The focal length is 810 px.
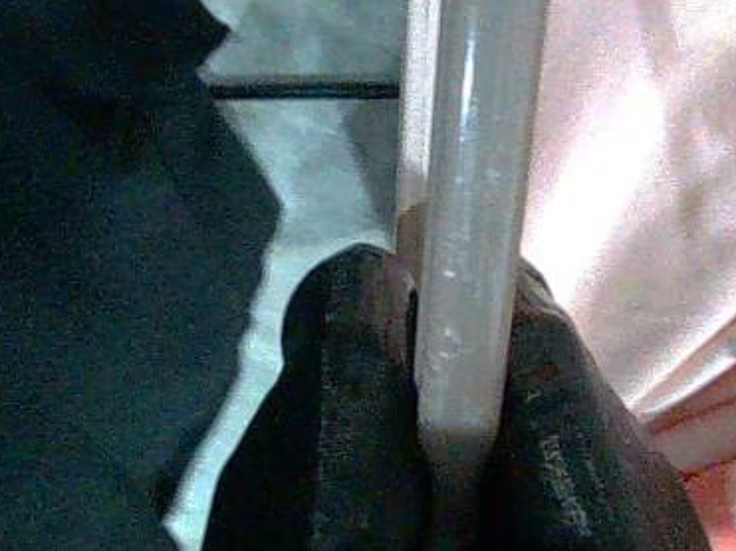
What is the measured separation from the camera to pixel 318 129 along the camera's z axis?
81.5 centimetres

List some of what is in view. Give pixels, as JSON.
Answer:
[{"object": "pale hanger", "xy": [471, 161]}]

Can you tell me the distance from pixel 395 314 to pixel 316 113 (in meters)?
0.765

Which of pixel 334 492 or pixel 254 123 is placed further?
pixel 254 123

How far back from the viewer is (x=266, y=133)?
2.665 feet

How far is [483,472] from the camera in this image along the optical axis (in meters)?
0.068

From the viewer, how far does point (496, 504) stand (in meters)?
0.065

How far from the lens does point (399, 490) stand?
0.062 m

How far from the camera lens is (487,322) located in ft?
0.210

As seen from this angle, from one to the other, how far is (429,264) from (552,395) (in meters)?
0.014

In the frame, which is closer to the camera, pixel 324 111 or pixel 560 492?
pixel 560 492

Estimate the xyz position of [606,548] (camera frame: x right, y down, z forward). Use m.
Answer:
(0.017, 0.019, 0.058)

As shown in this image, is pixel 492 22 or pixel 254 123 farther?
pixel 254 123

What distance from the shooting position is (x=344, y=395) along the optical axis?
0.213 feet

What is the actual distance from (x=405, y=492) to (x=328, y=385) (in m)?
0.010

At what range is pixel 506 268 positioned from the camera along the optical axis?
63mm

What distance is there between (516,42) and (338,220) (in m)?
0.747

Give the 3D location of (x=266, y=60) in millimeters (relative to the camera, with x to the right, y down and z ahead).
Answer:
(-105, -223, 823)
